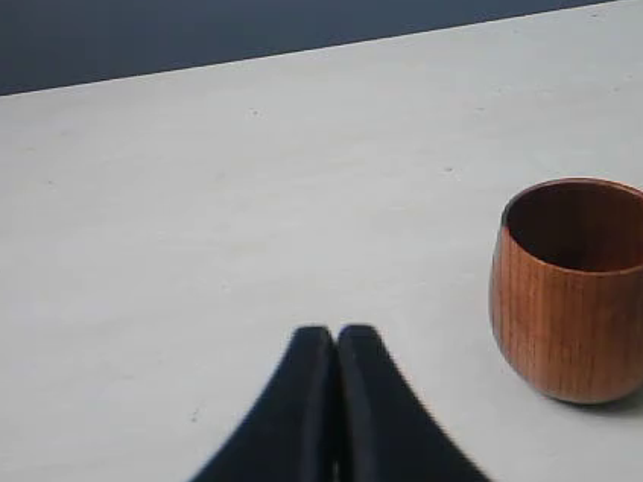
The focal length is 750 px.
gripper approach distance the cup = 0.152 m
the cup left/right of gripper = right
